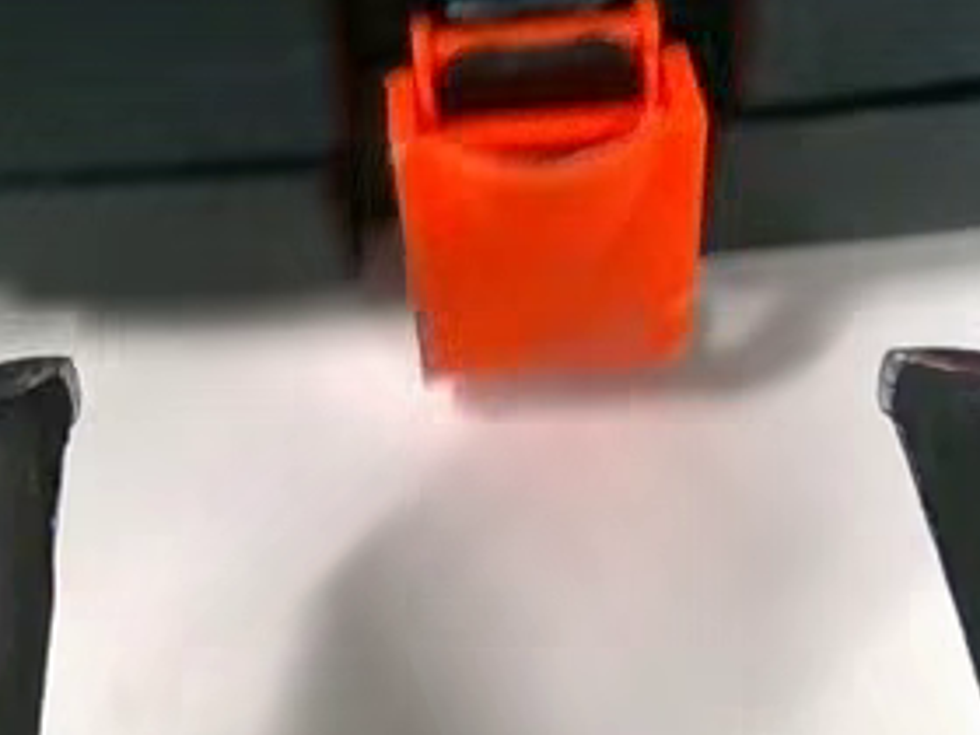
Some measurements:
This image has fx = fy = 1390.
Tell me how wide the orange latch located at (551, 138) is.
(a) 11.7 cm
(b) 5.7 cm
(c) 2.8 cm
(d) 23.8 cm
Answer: c
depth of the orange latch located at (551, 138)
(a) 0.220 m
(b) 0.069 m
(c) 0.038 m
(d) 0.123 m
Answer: d
